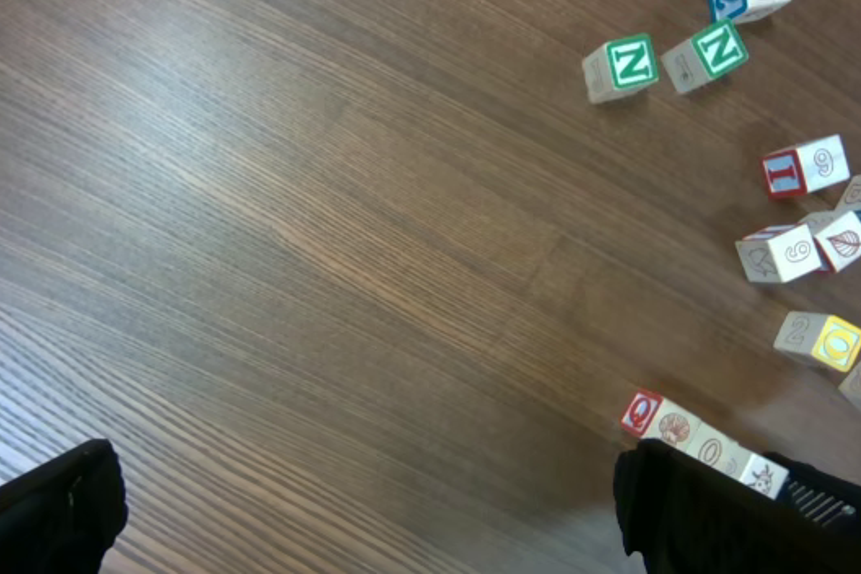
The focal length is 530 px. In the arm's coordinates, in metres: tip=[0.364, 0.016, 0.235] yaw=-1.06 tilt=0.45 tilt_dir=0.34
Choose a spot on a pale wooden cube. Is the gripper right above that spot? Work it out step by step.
Pale wooden cube: at (821, 339)
Spot straight below the gripper: (343, 328)
Error right in the image ≈ 0.306 m
Error up in the image ≈ -0.005 m
Image right, in the arm's axes = (cos(yaw), sin(yaw)) = (cos(-1.06), sin(-1.06)) = (0.489, -0.872)
Image up, in the arm's axes = (-sin(yaw), cos(yaw)) = (0.872, 0.489)
Move = error right * image right + error up * image up = 0.306 * (0.489, -0.872) + (-0.005) * (0.872, 0.489) = (0.145, -0.269) m
Target = tip + move = (0.364, 0.016) + (0.145, -0.269) = (0.509, -0.253) m
Length of the move = sqrt(0.145^2 + (-0.269)^2) = 0.306 m
Lined up (within 0.02 m)? 0.306 >= 0.02, so no
